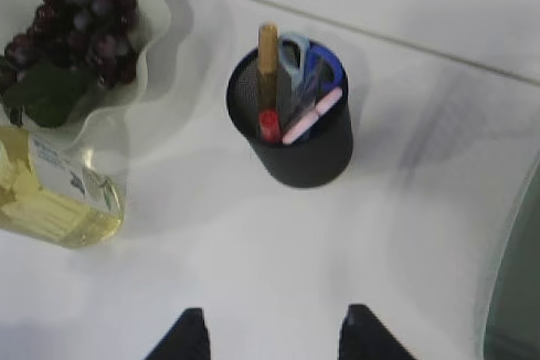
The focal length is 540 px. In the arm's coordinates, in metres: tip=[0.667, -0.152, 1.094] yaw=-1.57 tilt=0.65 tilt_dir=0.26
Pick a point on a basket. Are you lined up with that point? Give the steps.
Basket: at (538, 296)
Spot straight below the gripper: (340, 315)
Offset right in the image ≈ 0.139 m
Offset up in the image ≈ 0.012 m
Image right, in the arm's axes = (cos(yaw), sin(yaw)) = (cos(-1.57), sin(-1.57)) = (0.001, -1.000)
Image up, in the arm's axes = (-sin(yaw), cos(yaw)) = (1.000, 0.001)
Move = offset right × image right + offset up × image up = 0.139 × (0.001, -1.000) + 0.012 × (1.000, 0.001) = (0.012, -0.139) m
Target = tip + move = (0.667, -0.152) + (0.012, -0.139) = (0.679, -0.291) m
Length of the move = √(0.012² + (-0.139)²) = 0.140 m
Lined up (within 0.02 m)? 0.140 ≥ 0.02, so no
